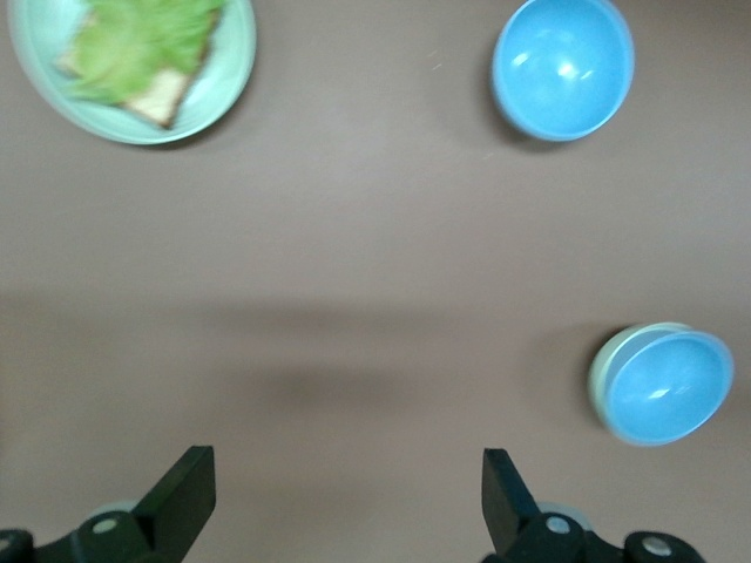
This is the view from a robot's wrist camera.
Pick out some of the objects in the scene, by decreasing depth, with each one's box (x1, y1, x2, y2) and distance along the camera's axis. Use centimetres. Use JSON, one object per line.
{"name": "blue bowl", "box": [600, 330, 733, 446], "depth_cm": 52.7}
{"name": "light green bowl", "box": [589, 323, 691, 426], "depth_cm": 49.4}
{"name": "blue bowl", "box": [492, 0, 635, 142], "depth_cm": 46.4}
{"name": "bread slice", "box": [56, 11, 219, 129], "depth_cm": 42.3}
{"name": "light green plate", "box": [8, 0, 256, 144], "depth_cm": 40.8}
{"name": "green lettuce", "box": [68, 0, 225, 104], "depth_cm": 40.1}

